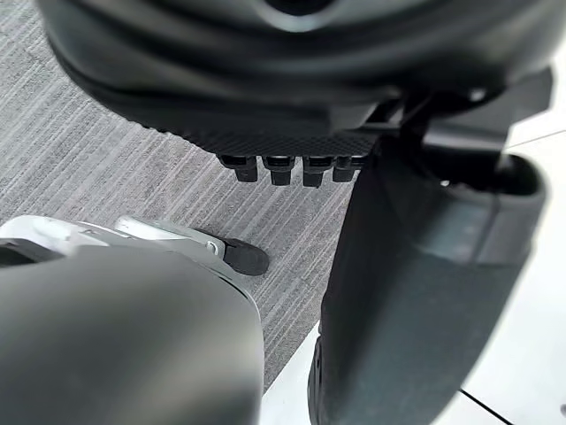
The surface at <350, 235> has a depth from the camera of 0.07 meters.
The actual distance between the surface at <329, 27> and the surface at <62, 404> is close to 0.09 meters.
As the crow flies, the surface at <139, 321> to the surface at <183, 69> is 0.08 meters.
The distance of the surface at <57, 271> from the surface at <9, 323> is about 0.03 meters.
Comparing the surface at <139, 321> and the surface at <329, 27>, the smaller distance from the camera belongs to the surface at <329, 27>.
